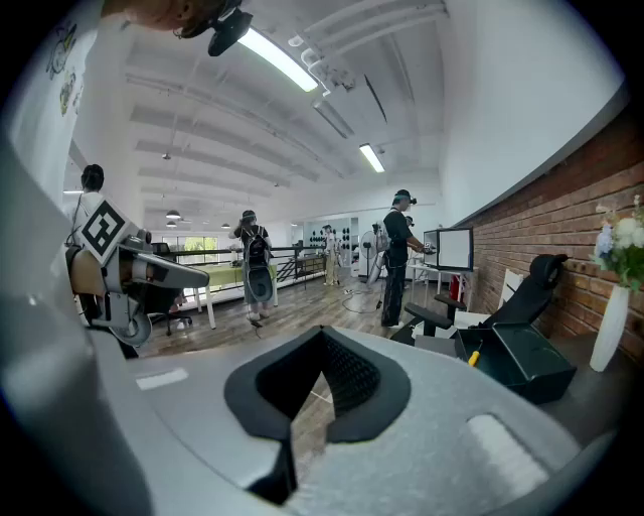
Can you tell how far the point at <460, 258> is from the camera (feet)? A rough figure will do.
roughly 4 feet
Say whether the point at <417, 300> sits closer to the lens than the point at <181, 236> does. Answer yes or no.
yes
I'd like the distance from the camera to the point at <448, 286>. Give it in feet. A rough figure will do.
roughly 9 feet
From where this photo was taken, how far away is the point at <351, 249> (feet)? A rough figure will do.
roughly 15 feet
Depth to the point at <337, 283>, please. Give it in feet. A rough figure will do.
roughly 12 feet
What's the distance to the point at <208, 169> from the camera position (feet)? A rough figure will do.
roughly 11 feet
